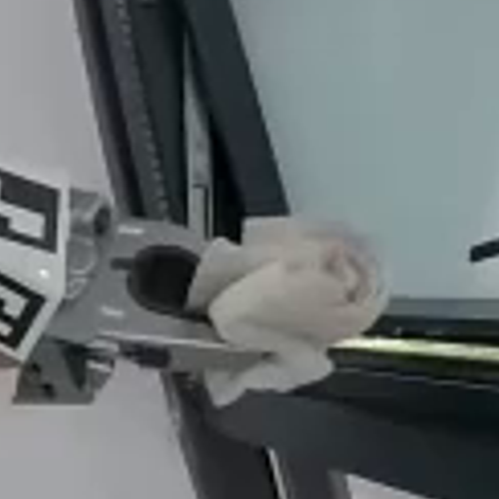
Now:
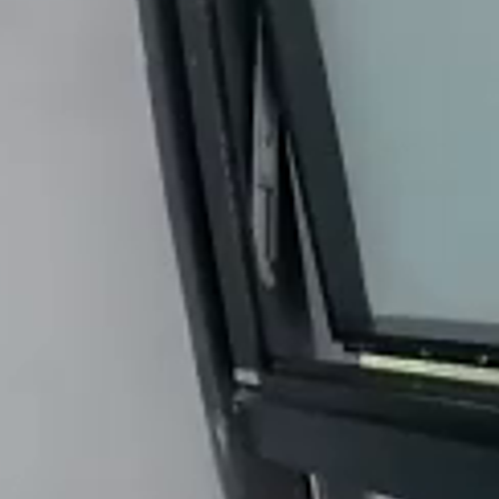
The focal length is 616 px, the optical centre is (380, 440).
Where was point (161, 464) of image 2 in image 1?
[127, 441]
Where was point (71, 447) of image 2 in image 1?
[44, 428]
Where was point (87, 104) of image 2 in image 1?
[40, 127]
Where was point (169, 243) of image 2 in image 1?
hidden
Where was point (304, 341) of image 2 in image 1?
hidden
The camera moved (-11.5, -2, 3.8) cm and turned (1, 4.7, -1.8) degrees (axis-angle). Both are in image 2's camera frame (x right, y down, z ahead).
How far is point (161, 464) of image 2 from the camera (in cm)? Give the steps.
In image 1: (127, 441)
Lens distortion: too large to triangulate
Depth by eye ≈ 58.5 cm
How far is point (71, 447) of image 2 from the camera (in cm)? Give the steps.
In image 1: (44, 428)
Lens distortion: too large to triangulate
Depth by eye ≈ 52.5 cm
